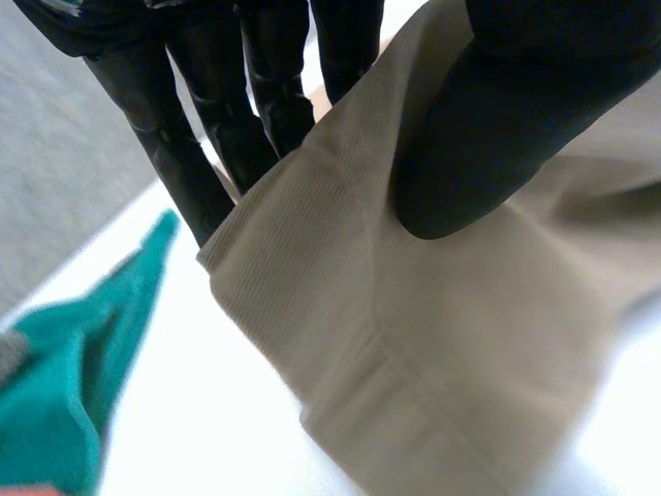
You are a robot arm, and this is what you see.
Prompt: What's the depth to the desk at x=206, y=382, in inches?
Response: About 10 inches

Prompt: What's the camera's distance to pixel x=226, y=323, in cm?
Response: About 28 centimeters

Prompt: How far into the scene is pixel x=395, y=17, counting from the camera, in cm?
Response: About 55 centimeters

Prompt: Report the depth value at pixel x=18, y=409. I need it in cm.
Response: About 24 centimeters

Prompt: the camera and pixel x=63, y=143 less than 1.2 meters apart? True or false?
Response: True

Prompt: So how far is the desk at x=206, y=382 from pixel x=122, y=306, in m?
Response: About 0.12 meters

